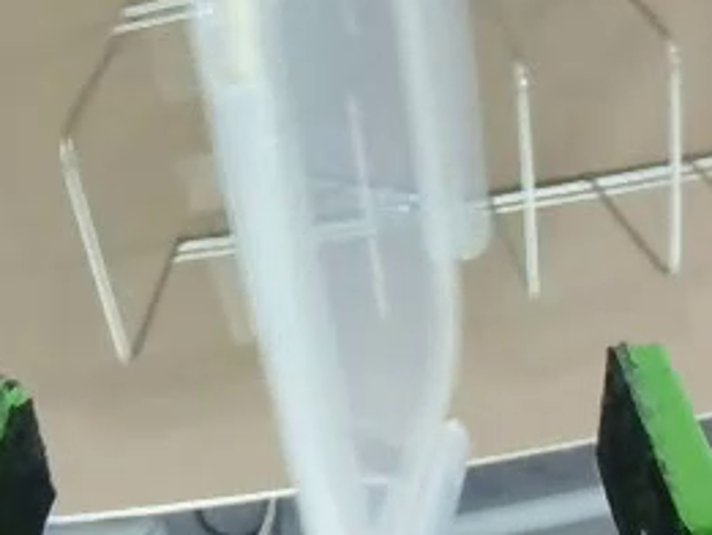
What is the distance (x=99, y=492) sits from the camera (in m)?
0.411

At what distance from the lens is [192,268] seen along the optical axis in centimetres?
35.8

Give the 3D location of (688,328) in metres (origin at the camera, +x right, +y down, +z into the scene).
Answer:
(0.131, 0.026, 0.379)

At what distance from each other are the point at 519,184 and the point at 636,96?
5.1 centimetres

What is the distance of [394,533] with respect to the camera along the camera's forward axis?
256 millimetres

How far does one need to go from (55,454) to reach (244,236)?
0.261 meters

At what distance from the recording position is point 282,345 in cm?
18.8

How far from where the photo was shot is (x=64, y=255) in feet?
1.164

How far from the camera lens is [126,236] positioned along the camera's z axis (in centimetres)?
35.1

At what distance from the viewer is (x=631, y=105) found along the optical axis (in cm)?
33.2

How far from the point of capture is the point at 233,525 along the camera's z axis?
1581 mm

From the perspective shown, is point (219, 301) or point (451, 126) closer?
point (451, 126)

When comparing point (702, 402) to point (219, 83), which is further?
point (702, 402)

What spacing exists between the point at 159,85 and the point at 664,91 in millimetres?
174

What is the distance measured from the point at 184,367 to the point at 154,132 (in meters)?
0.097

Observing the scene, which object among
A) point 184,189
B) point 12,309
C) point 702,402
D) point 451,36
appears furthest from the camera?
point 702,402

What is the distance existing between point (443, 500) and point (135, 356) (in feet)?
0.454

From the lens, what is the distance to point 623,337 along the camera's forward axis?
37.9 cm

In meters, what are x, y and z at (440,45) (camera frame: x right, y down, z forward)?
(0.027, -0.069, 0.305)

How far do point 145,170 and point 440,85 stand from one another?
10.7cm

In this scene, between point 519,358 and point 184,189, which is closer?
point 184,189

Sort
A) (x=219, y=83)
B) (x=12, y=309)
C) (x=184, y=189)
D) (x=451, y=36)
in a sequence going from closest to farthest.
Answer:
(x=219, y=83) < (x=451, y=36) < (x=184, y=189) < (x=12, y=309)

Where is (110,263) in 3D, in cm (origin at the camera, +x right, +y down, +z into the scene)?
(-9.0, -0.1, 35.6)
